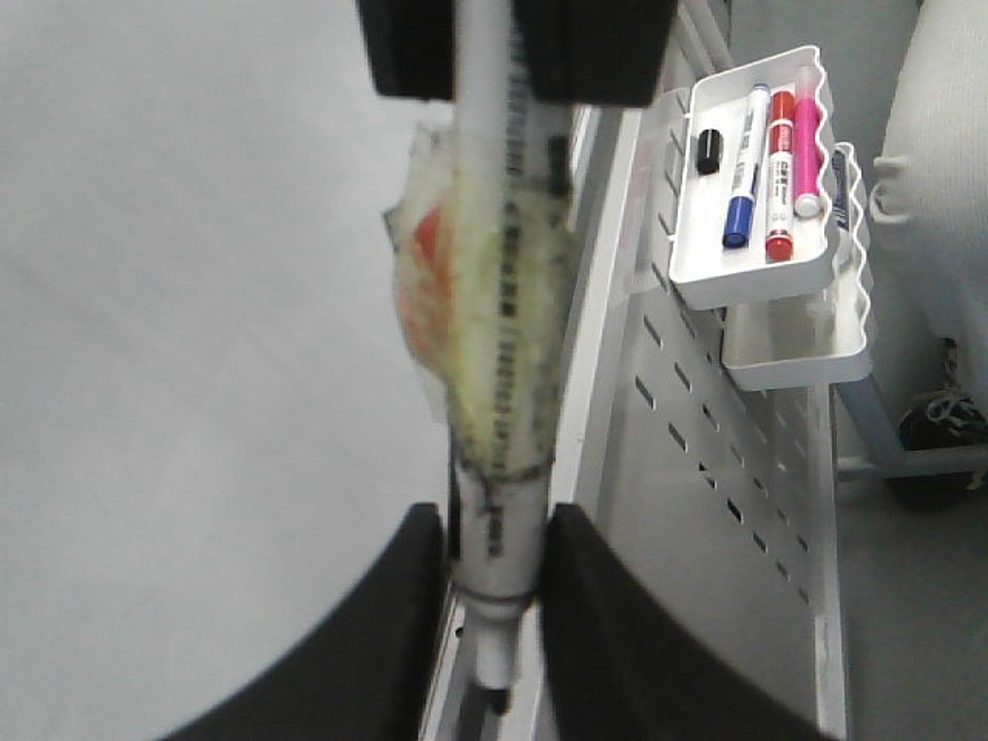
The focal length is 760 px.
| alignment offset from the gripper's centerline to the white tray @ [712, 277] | right 0.128 meters / down 0.046 meters |
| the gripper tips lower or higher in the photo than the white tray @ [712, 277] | lower |
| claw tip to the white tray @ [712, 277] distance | 0.345 meters |
